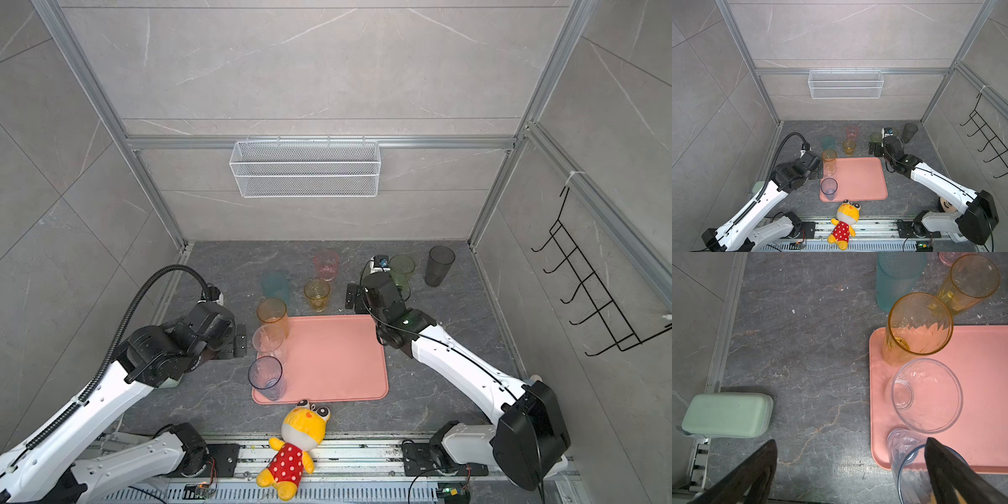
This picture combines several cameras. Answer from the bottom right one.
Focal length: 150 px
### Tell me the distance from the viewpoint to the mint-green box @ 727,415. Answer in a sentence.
Along the camera's viewing axis, the mint-green box @ 727,415 is 28.2 centimetres out.

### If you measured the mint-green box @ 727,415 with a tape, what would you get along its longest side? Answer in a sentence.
At its longest, the mint-green box @ 727,415 measures roughly 17.2 centimetres.

